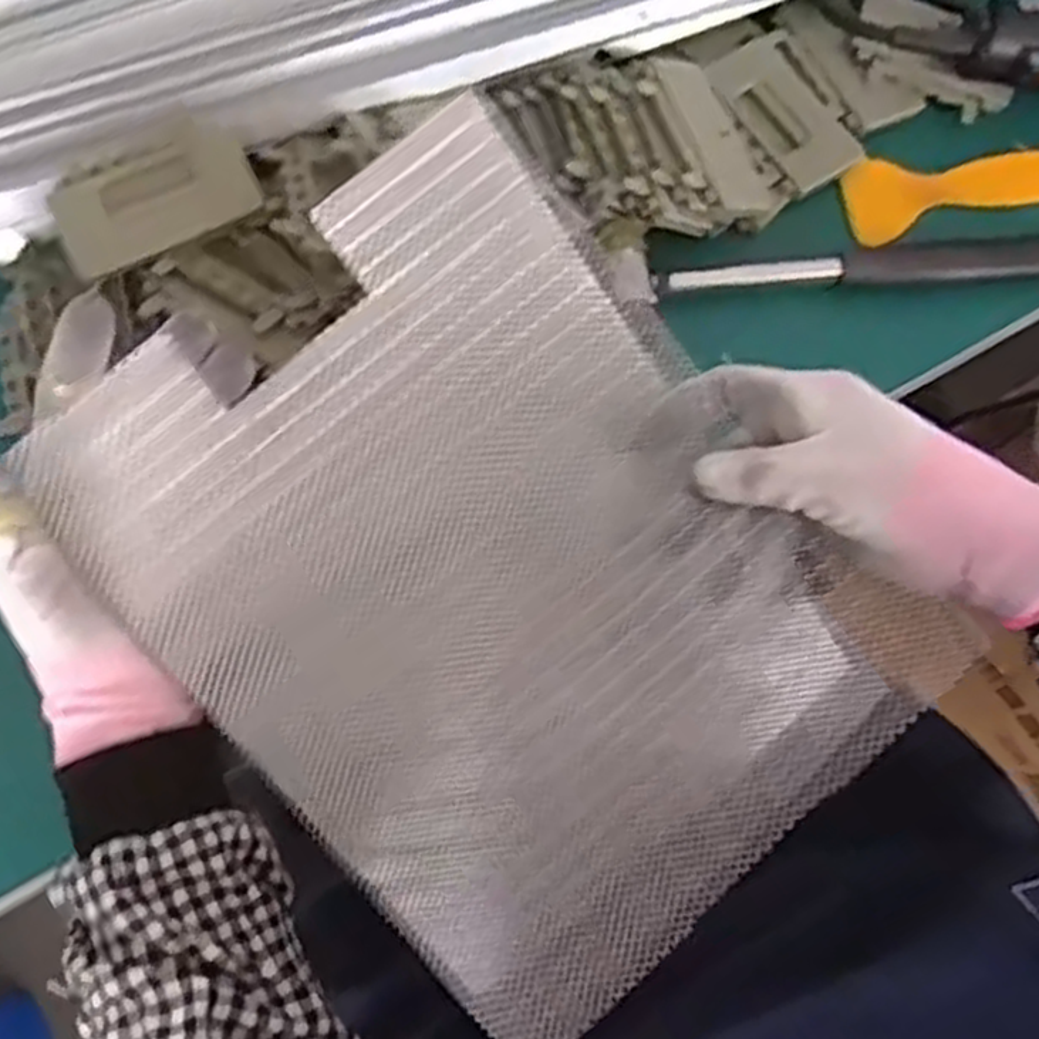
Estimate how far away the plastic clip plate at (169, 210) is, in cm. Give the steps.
Opposite edges: (61, 242), (247, 157)
True size ≈ 9.0 cm
Size in pixels = √((247 - 61)² + (242 - 157)²) = 205 px
Focal length ≈ 1020 px
Distance from the camera = focal length × true size / size in pixels = 1020 × 9.0 / 205 = 44.8 cm
